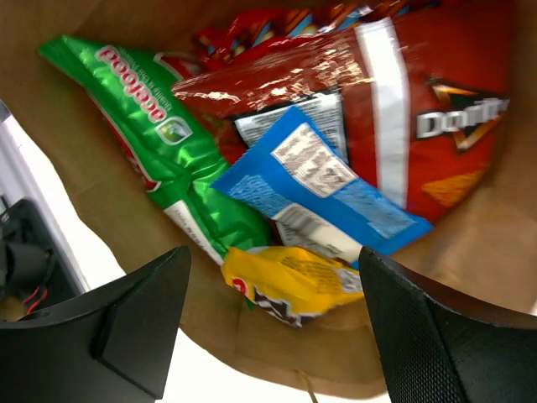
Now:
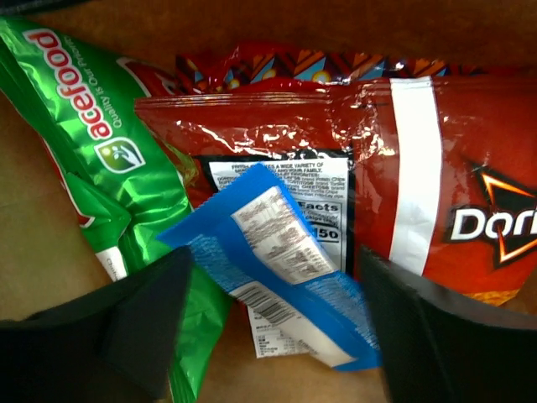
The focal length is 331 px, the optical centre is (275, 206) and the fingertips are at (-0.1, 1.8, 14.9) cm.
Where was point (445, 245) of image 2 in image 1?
[417, 142]
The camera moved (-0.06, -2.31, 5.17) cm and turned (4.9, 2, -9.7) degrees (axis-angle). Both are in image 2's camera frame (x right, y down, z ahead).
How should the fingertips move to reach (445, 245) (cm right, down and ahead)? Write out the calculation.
Same point in image 1: (417, 142)
Lens distortion: small
Corrected for the turn = (417, 142) rotated by (-4.9, -2, 9.7) degrees = (408, 195)
Parallax in y = 195 − 245 = -50 px
Pixels from centre = 195 − 206 = -11 px
Depth = (focal length × move down − pixels from centre × move ahead) / parallax = (331 × (-2.31) − (-11) × 5.17) / (-50) = (-764.61 − (-56.87)) / (-50) = -707.74 / (-50) = 14.2 cm
Right of the camera = (x − centre x) × depth / focal length = (445 − 275) × 14.2 / 331 = 7.3 cm
Down from the camera = (y − centre y) × depth / focal length = (245 − 206) × 14.2 / 331 = 1.7 cm
Offset = (right, down, depth) − fingertips = (7.3, 1.7, 14.2) − (-0.1, 1.8, 14.9) = (7.4, -0.1, -0.7) cm
Is that point where the fingertips would close? no
